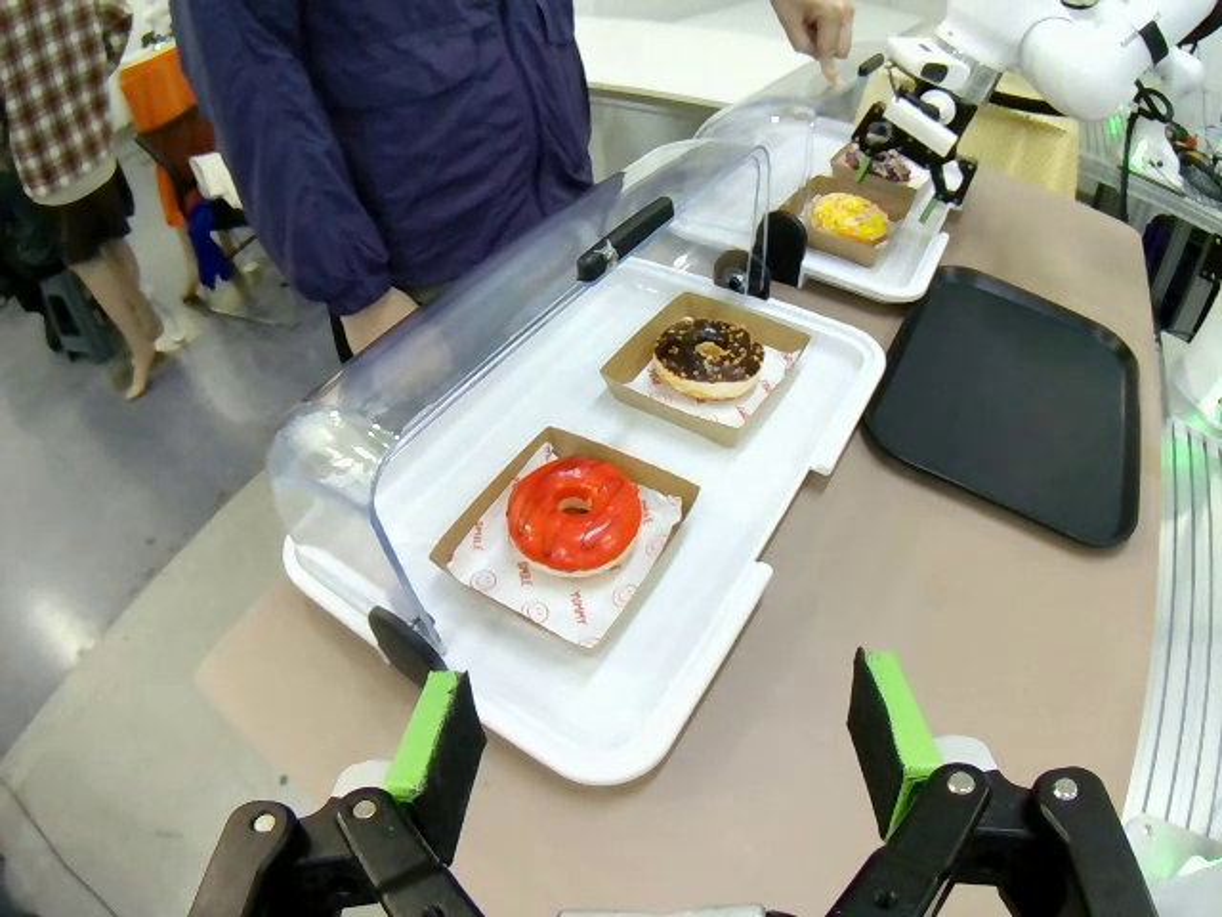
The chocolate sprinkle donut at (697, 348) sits 57.8 cm from the camera.
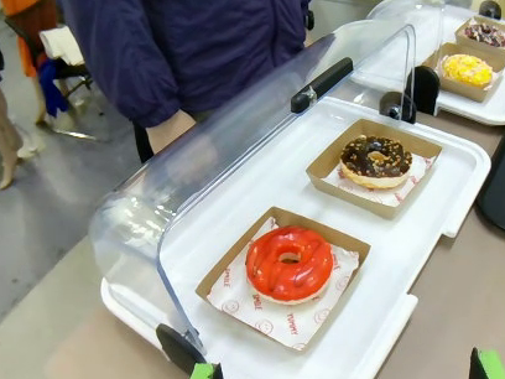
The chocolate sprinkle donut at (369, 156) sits 57.8 cm from the camera.
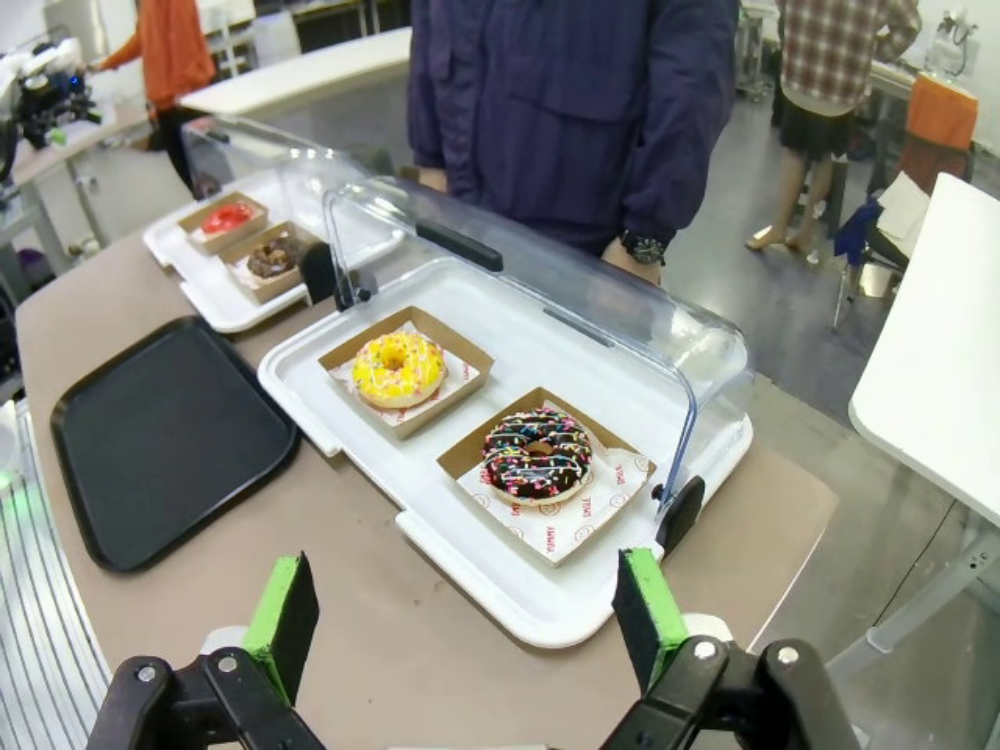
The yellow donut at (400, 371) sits 55.5 cm from the camera.
